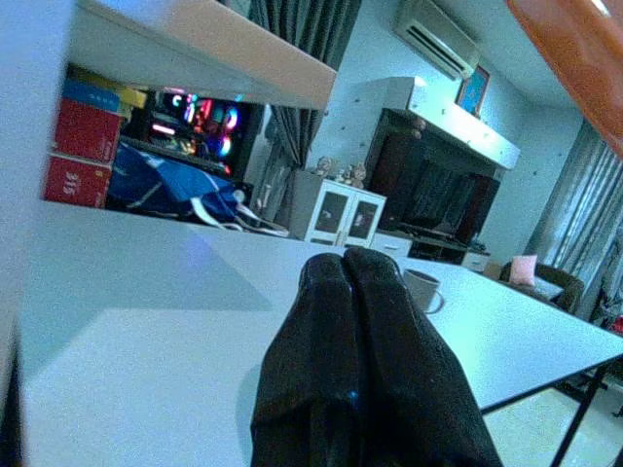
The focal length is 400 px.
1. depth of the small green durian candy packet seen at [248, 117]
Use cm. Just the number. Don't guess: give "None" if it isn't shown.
None
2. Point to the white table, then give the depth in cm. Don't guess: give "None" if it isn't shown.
[147, 322], 41 cm
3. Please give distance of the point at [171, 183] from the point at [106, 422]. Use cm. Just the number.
72
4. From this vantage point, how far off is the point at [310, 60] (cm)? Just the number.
36
